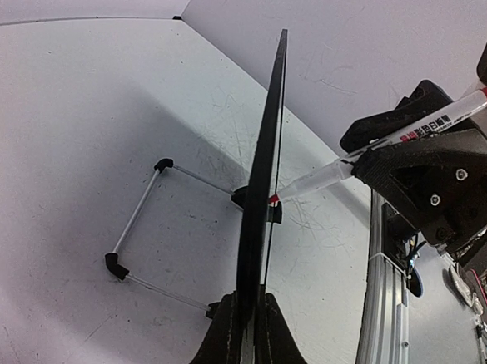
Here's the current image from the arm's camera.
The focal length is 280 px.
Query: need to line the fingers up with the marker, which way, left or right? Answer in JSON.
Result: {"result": "right"}
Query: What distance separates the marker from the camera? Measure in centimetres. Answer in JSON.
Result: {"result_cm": 11.2}
